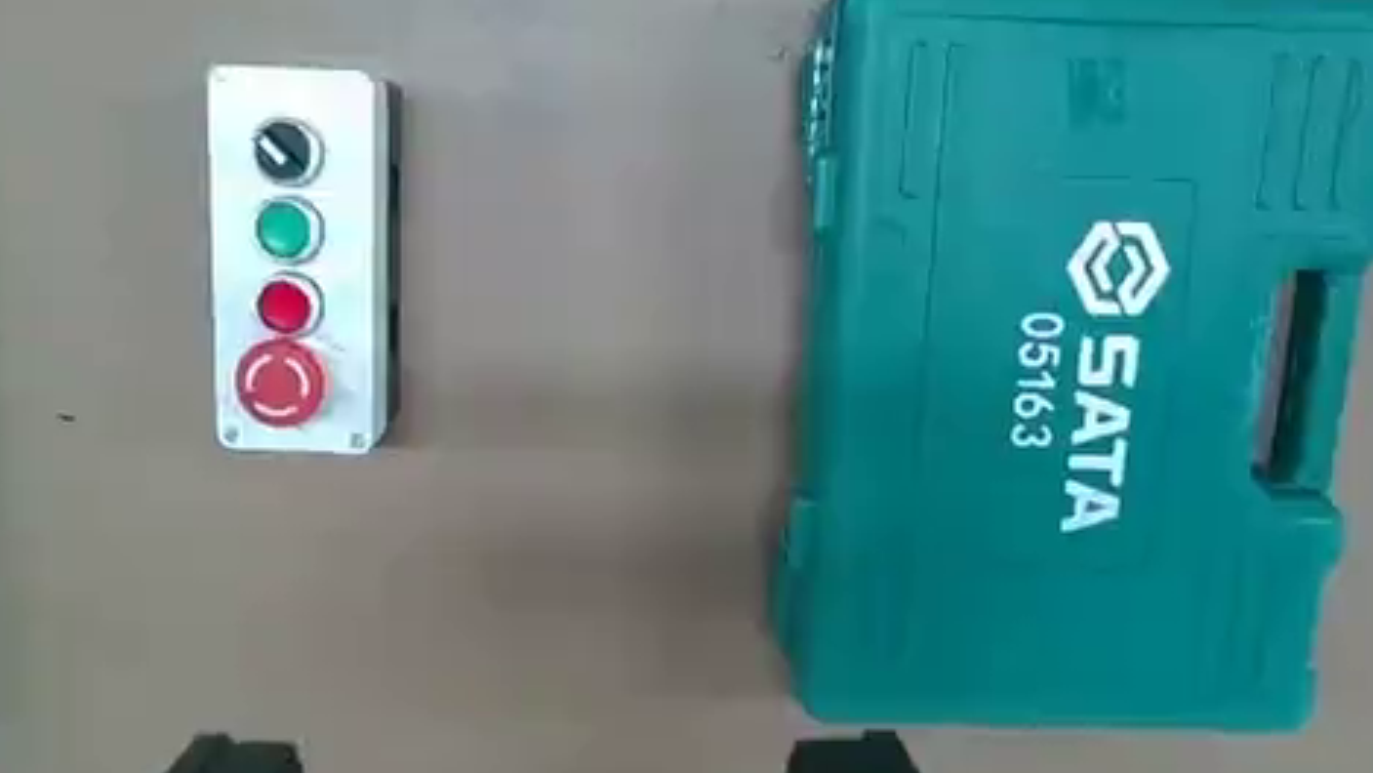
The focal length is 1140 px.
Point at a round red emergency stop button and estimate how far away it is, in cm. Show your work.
Position in the image: (285, 382)
Endpoints: (261, 342), (302, 424)
Size in pixels = √((302 - 261)² + (424 - 342)²) = 92 px
True size ≈ 3.9 cm
Depth = focal length × true size / size in pixels = 1140 × 3.9 / 92 = 48.3 cm
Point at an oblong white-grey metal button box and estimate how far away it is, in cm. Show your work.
Position in the image: (238, 247)
Endpoints: (301, 68), (301, 452)
Size in pixels = 452 - 68 = 384 px
True size ≈ 16.7 cm
Depth = focal length × true size / size in pixels = 1140 × 16.7 / 384 = 49.6 cm
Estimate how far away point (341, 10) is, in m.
0.539
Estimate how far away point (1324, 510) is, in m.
0.530
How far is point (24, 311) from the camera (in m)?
0.571
